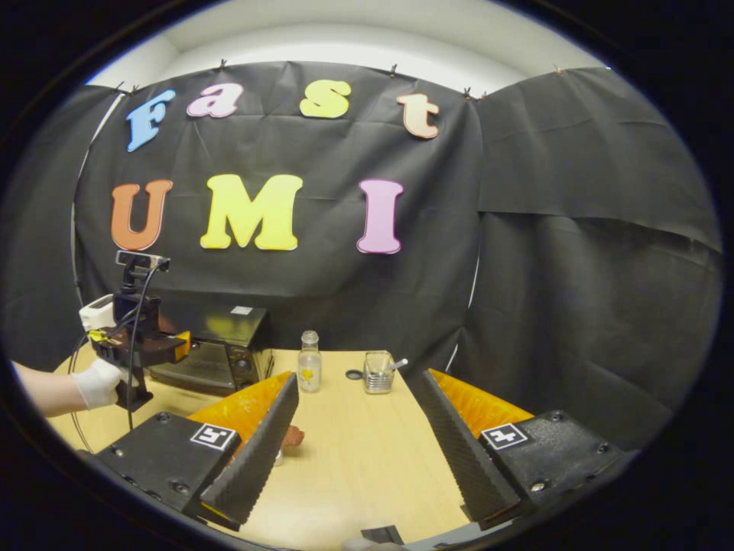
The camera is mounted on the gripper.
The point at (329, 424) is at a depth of 0.44m.
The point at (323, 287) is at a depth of 0.85m.
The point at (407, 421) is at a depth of 0.47m.
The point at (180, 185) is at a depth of 0.64m.
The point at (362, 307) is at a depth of 0.90m.
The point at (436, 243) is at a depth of 0.92m.
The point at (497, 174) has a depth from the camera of 0.82m.
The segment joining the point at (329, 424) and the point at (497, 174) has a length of 1.10m.
